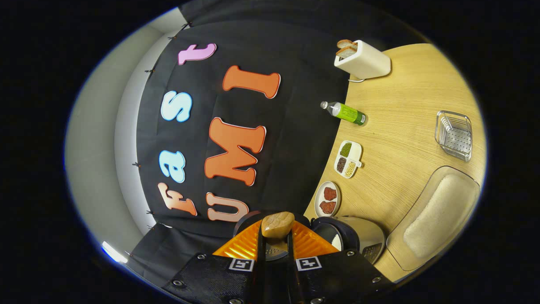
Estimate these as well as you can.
Range to the point at [307, 52]? Answer: 58.3 centimeters.
is the point at [339, 121] behind the point at [272, 208] depth-wise Answer: No.
Give me the direct distance from the point at [339, 121] to the point at [235, 135]. Answer: 58.6 centimeters.
How far is the point at [250, 206] from where the picture was taken? Answer: 86.3 centimeters.
What distance separates the point at [235, 135] from the camera? Answer: 72.3 centimeters.
Work out how far the point at [253, 169] is from the camera's viewpoint. Answer: 78.4 centimeters.
Estimate depth: the point at [214, 76]. Answer: 62.7 centimeters.
